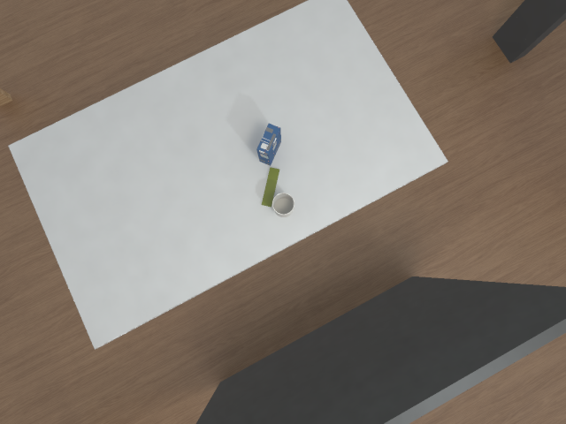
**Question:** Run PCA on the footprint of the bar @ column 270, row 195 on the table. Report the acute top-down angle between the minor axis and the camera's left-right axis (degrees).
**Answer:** 17

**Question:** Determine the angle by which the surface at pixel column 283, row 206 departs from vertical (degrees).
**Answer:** 90

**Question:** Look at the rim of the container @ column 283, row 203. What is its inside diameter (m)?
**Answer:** 0.050

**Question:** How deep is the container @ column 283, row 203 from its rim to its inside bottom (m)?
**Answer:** 0.052

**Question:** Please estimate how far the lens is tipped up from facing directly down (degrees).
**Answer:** 9

